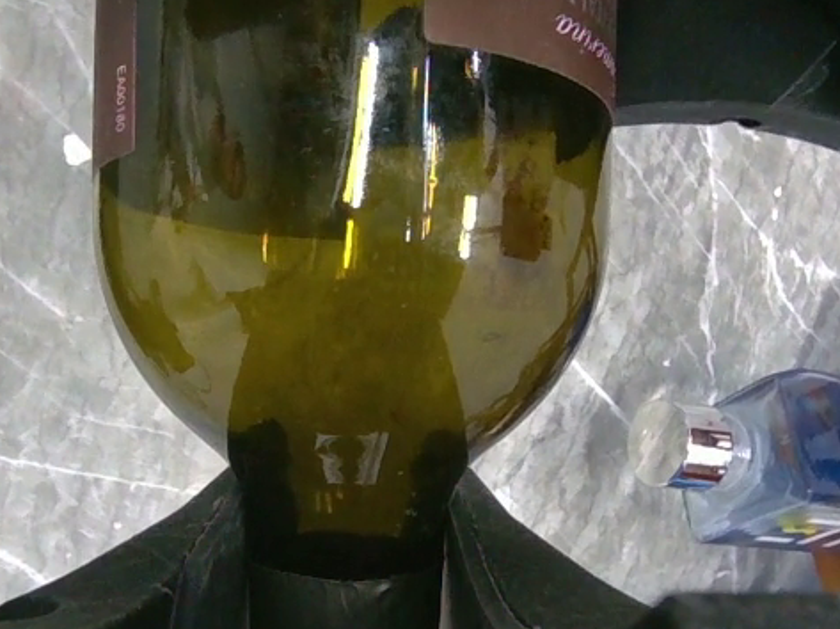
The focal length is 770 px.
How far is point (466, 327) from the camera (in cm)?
9.0
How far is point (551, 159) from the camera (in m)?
0.089
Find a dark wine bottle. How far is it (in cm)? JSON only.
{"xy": [348, 240], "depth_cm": 8.3}
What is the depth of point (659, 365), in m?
0.368
